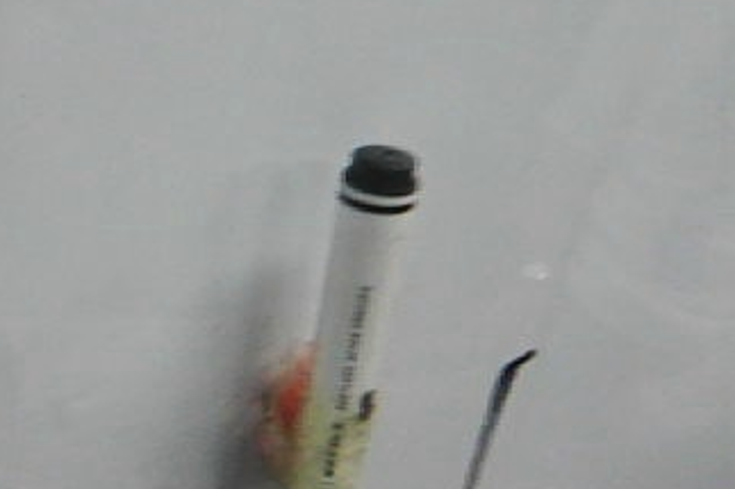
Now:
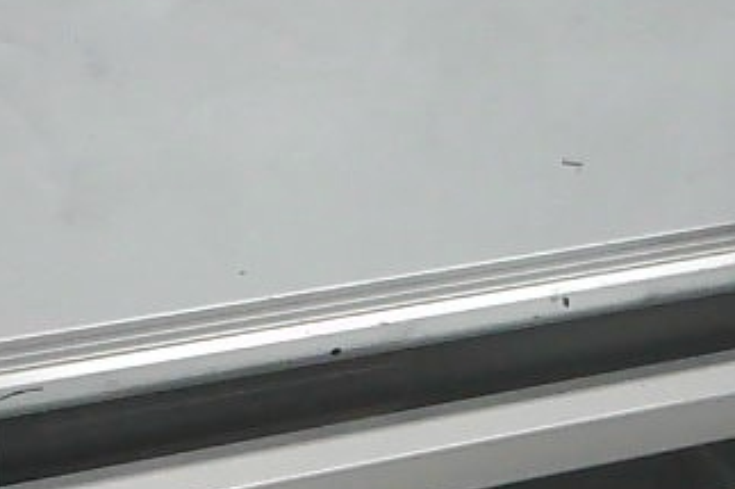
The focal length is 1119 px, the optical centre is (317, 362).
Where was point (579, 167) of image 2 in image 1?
out of view
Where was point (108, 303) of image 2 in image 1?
out of view
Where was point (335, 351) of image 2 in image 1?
out of view
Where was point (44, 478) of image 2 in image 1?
out of view
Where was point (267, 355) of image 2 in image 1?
out of view
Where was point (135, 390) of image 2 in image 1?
out of view
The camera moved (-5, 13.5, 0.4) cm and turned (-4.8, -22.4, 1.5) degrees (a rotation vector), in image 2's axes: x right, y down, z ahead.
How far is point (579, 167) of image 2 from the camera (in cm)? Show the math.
In image 1: out of view, so can't triangulate
Estimated depth ≈ 28.0 cm
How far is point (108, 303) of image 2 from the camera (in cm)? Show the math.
In image 1: out of view, so can't triangulate
Estimated depth ≈ 26.5 cm
